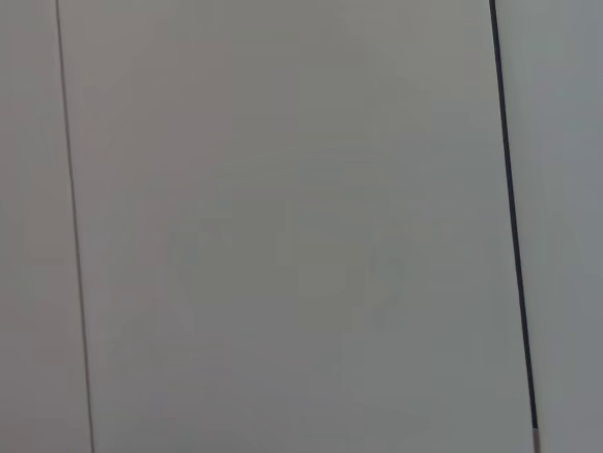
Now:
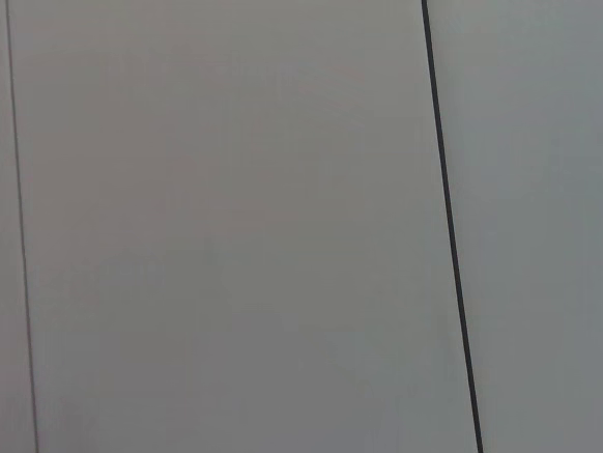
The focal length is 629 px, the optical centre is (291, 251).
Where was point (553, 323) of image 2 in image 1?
out of view
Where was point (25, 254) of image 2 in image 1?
[75, 178]
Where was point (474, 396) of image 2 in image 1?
[523, 316]
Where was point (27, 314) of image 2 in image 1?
[77, 237]
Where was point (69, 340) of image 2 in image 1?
[119, 261]
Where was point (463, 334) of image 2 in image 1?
[515, 254]
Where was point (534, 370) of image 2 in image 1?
[587, 290]
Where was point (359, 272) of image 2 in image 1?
[409, 192]
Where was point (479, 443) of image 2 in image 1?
[527, 362]
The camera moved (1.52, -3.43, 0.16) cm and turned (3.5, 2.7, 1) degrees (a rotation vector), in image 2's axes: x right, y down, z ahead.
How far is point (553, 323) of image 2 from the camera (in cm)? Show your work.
Match in image 1: out of view, so can't triangulate
Estimated depth ≈ 46.5 cm
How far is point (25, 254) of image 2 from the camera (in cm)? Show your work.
Match in image 1: (75, 178)
Lens distortion: small
Corrected for the turn = (75, 178) rotated by (-3.5, -2.7, -1) degrees = (42, 220)
Shift in y = 220 - 254 = -34 px
Pixels from centre = 220 - 251 = -31 px
Depth = (focal length * move down - pixels from centre * move ahead) / shift = (629 * (-3.43) - (-31) * 0.16) / (-34) = (-2157.47 - (-4.96)) / (-34) = -2152.51 / (-34) = 63.3 cm
